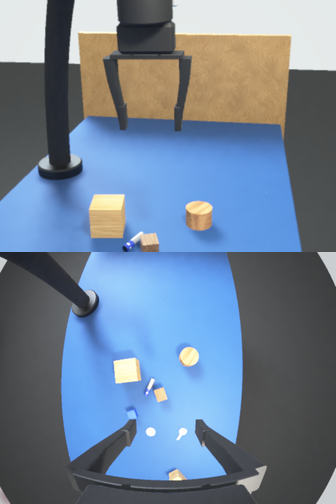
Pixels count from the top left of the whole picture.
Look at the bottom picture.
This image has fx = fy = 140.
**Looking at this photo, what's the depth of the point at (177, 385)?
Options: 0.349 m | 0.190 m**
0.349 m

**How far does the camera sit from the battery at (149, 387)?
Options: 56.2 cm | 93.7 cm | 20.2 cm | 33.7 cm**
33.7 cm

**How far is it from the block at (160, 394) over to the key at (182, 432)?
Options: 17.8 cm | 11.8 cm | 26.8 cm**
11.8 cm

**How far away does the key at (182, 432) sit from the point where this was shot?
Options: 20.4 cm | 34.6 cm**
34.6 cm

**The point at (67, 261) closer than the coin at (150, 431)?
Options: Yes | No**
No

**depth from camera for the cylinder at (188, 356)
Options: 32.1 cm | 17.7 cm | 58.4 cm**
32.1 cm

